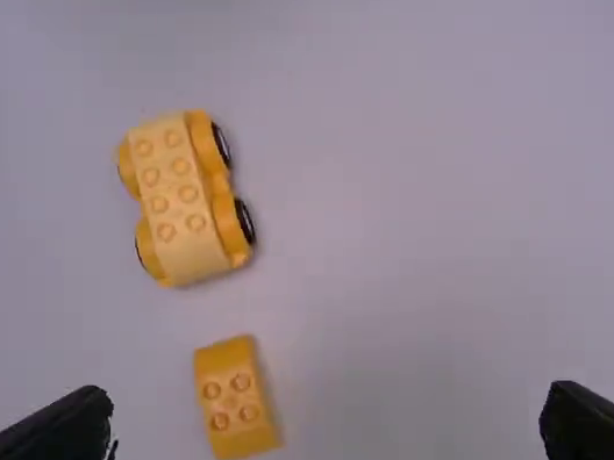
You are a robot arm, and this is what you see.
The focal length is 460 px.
What's the distance to the spot at (250, 27) from the camera position? I need it in inches. Round it. Spell it out.
Answer: twelve inches
What's the distance to the spot at (154, 266) from the camera position? I need it in inches. Round it. Spell it out.
Answer: ten inches
What's the distance to the spot at (428, 357) from the camera position? I need it in inches. Round it. Spell it out.
Answer: ten inches
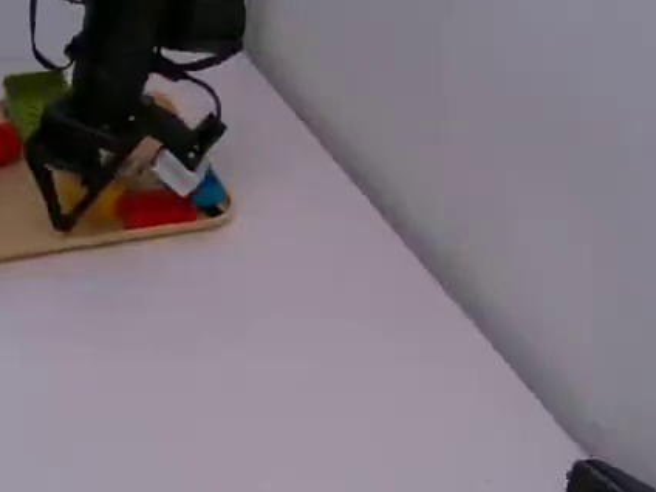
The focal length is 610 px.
What's the distance to the spot at (248, 143) from the camera position? I need it in inches. Round it. Spell it out.
Answer: twenty-eight inches
What's the distance to the spot at (205, 95) from the camera position? I need it in inches. Round it. Spell it out.
Answer: thirty-one inches
What's the distance to the spot at (39, 395) from the camera position? I need it in inches. Round it. Spell it out.
Answer: sixteen inches
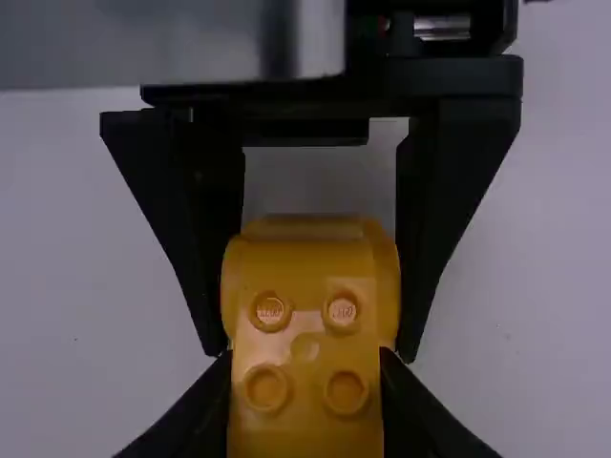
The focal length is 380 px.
What's the distance to the spot at (500, 247) from the camera position? I need it in inches. Round it. Spell it out.
Answer: six inches
What's the distance to the spot at (146, 162) from the camera position? I need it in inches. Round it. Spell it out.
Answer: four inches
What's the distance to the spot at (74, 238) from the camera position? I need it in inches. Round it. Spell it out.
Answer: seven inches
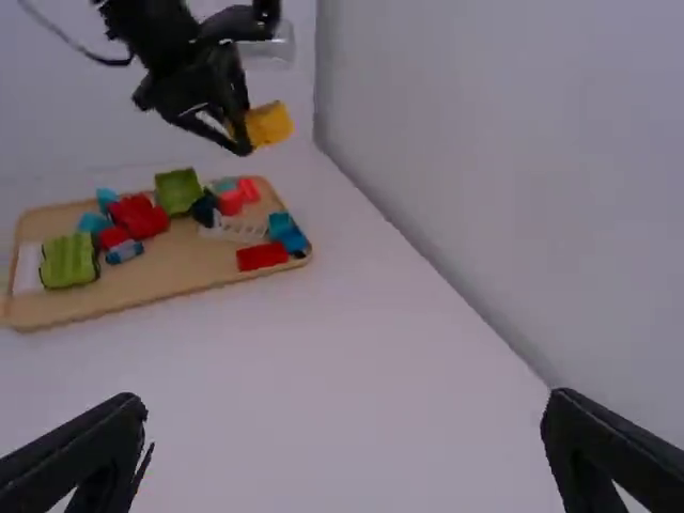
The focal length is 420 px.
What's the distance to the spot at (326, 51) from the camera position? I need it in inches. Round it. Spell it out.
Answer: thirty-three inches
What's the distance to the spot at (86, 173) from the camera position? I need it in inches. Round it. Spell it out.
Answer: thirty inches
What's the distance to the spot at (563, 491) from the camera position? I need it in inches. Round it. Spell it out.
Answer: three inches
